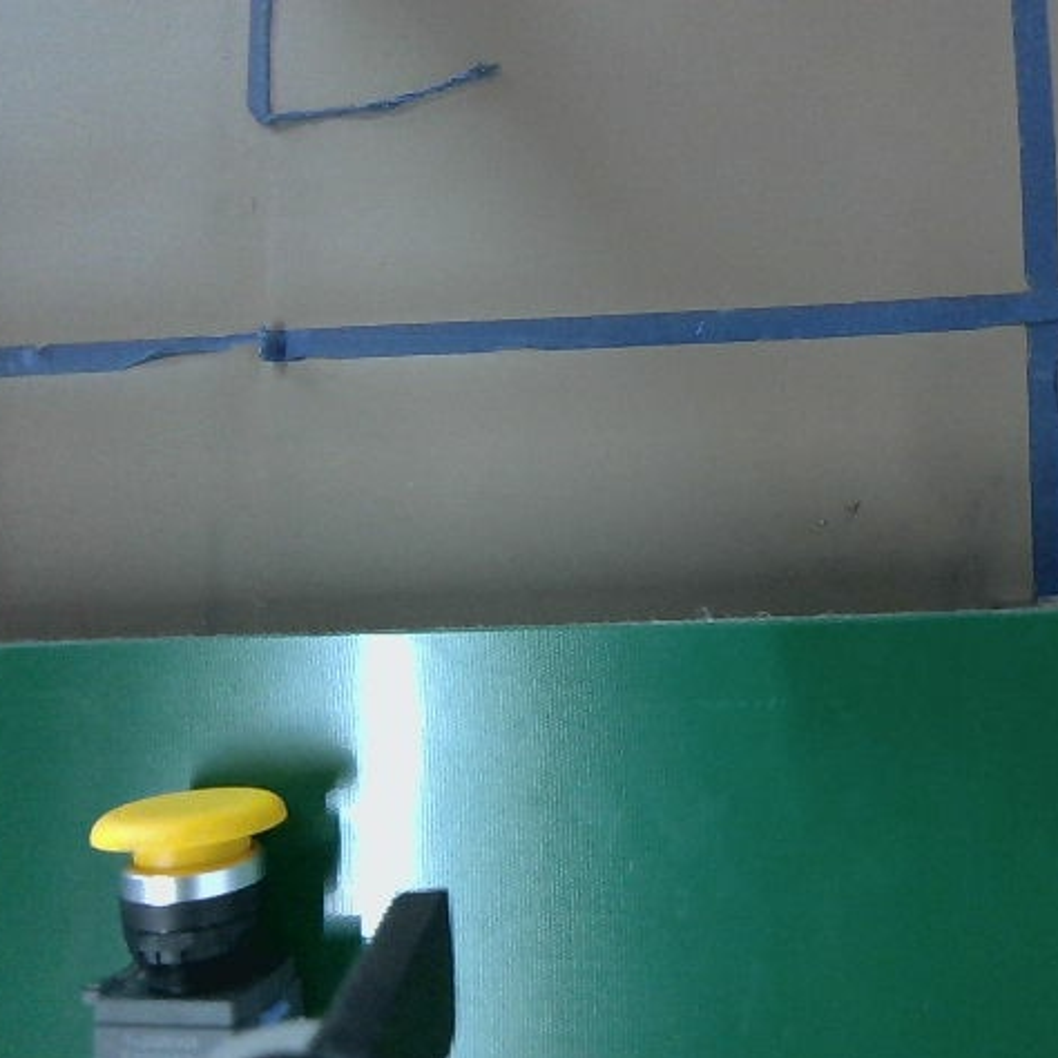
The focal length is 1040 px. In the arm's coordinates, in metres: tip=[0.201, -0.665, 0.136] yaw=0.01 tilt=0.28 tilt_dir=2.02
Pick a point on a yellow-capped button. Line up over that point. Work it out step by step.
Yellow-capped button: pixel (202, 826)
Going straight down, the gripper lands at: (780, 841)
Offset right in the image: about -0.129 m
Offset up in the image: about 0.005 m
Image right, in the arm's axes = (cos(yaw), sin(yaw)) = (cos(0.01), sin(0.01)) = (1.000, 0.010)
Image up, in the arm's axes = (-sin(yaw), cos(yaw)) = (-0.010, 1.000)
Move = offset right * image right + offset up * image up = -0.129 * (1.000, 0.010) + 0.005 * (-0.010, 1.000) = (-0.129, 0.004) m
Goal = tip + move = (0.201, -0.665) + (-0.129, 0.004) = (0.072, -0.661) m
Length of the move = sqrt((-0.129)^2 + 0.004^2) = 0.129 m
Lined up before moving (within 0.02 m)? 0.129 >= 0.02, so no
